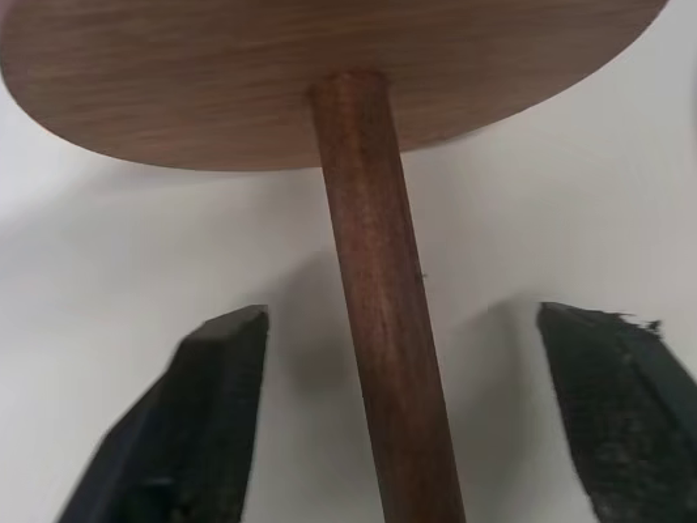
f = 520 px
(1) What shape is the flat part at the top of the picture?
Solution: Round, like a disc
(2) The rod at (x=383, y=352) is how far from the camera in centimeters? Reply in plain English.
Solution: About 8cm.
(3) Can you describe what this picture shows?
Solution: A dark brown wooden rod joined to a flat round wooden piece sits between two black gripper fingers, against a plain white background.
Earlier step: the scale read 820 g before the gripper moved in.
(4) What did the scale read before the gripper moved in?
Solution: 820 g
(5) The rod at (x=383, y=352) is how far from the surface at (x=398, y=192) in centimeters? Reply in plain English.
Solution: Just about 3cm.
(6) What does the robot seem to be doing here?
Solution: Lining up to grip a wooden rod
